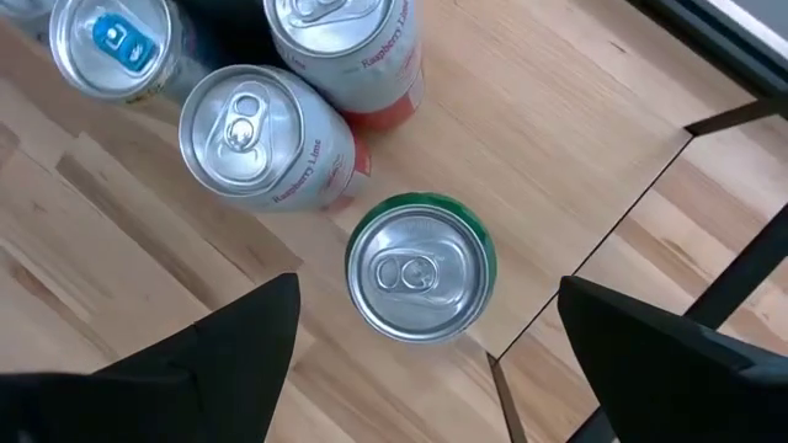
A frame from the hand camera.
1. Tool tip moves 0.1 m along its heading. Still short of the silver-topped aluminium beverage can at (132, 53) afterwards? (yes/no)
no
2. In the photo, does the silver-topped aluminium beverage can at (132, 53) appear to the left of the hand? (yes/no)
yes
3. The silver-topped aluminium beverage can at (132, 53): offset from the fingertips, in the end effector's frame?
left by 0.117 m, up by 0.063 m, forward by 0.072 m
